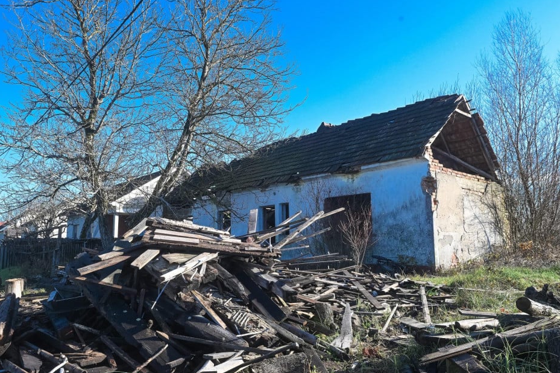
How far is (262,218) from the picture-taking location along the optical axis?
15802 mm

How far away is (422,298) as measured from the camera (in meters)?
7.18

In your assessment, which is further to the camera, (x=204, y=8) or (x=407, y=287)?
(x=204, y=8)

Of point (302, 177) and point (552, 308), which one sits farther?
point (302, 177)

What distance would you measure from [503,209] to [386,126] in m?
5.28

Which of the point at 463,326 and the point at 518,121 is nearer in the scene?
the point at 463,326

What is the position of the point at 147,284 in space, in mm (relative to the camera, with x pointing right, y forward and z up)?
(-1804, 5315, -1340)

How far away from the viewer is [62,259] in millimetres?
15606

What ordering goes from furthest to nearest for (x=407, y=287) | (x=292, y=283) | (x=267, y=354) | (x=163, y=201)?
(x=163, y=201), (x=407, y=287), (x=292, y=283), (x=267, y=354)

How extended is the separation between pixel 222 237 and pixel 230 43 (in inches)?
324

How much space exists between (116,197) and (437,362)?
1036 cm

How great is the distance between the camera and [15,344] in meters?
4.89

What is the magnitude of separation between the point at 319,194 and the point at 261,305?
806 cm

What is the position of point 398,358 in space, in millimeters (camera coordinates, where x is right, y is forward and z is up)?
(1391, 4551, -2027)

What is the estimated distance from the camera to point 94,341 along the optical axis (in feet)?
15.5

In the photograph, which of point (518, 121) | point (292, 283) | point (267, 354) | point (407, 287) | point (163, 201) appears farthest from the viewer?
point (518, 121)

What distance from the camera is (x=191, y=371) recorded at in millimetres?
4232

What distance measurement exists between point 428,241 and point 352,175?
10.6ft

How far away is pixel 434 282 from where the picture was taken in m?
8.95

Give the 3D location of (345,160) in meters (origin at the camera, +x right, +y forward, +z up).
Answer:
(2.22, 13.30, 0.89)

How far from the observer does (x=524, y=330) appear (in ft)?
12.7

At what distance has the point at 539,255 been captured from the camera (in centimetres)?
1202

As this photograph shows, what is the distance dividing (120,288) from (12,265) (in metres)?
18.0
